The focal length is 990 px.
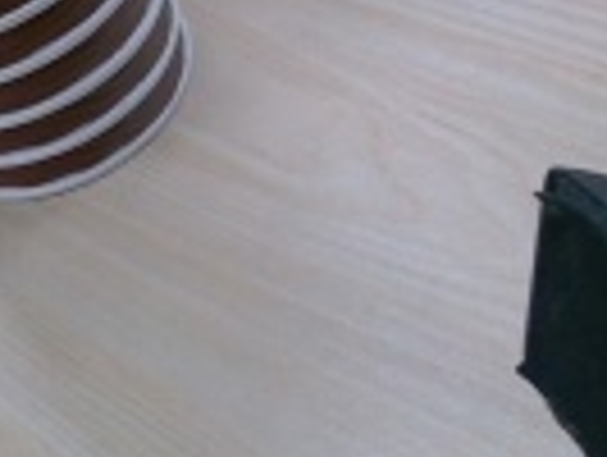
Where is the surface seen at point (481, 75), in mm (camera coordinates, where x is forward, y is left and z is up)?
(263, -45, 40)

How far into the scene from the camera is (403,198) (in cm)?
24.5

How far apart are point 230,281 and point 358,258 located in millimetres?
31

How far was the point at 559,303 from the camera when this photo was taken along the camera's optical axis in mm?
105

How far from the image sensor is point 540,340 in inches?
4.52

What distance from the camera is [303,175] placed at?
0.835 ft

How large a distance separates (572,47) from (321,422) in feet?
0.389

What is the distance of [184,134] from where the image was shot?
0.884 feet

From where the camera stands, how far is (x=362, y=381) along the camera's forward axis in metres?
0.219

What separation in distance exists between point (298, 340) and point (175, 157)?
0.222ft

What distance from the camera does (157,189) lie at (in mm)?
260

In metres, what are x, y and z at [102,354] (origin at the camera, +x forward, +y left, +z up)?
(0.234, 0.048, -0.030)

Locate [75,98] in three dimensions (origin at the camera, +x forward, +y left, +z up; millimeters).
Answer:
(244, 58, 33)

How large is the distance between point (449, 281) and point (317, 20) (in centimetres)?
9.6

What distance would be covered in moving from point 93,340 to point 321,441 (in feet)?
0.201

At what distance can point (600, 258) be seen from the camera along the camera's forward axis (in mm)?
95

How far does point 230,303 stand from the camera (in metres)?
0.236

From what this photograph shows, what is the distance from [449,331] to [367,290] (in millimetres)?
21
